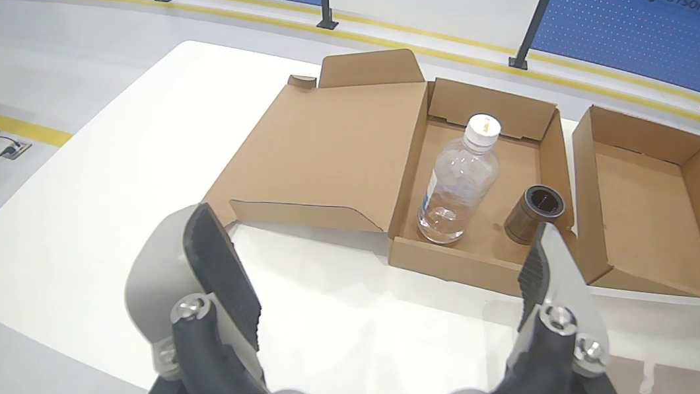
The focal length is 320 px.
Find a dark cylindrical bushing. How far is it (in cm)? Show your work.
Pixel: (541, 202)
Edges: (509, 236), (555, 191)
Size in the image = √((555 - 509)² + (236 - 191)²) = 64 px
Real size ≈ 8.2 cm
Distance = focal length × real size / size in the image = 320 × 8.2 / 64 = 41.0 cm
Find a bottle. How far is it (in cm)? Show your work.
Pixel: (465, 171)
Edges: (435, 162), (485, 193)
Size in the image = √((485 - 435)² + (193 - 162)²) = 59 px
Real size ≈ 6.2 cm
Distance = focal length × real size / size in the image = 320 × 6.2 / 59 = 33.6 cm
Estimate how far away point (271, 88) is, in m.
0.59
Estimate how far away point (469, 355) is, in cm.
34.7
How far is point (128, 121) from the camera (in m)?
0.53
